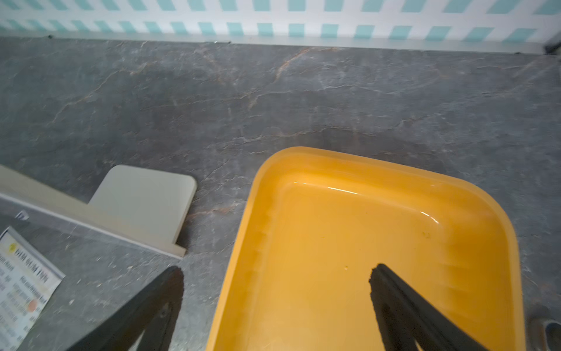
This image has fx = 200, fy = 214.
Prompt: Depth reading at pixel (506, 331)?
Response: roughly 164 mm

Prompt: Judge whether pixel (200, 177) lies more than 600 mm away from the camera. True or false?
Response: false

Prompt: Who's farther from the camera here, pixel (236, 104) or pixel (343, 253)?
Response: pixel (236, 104)

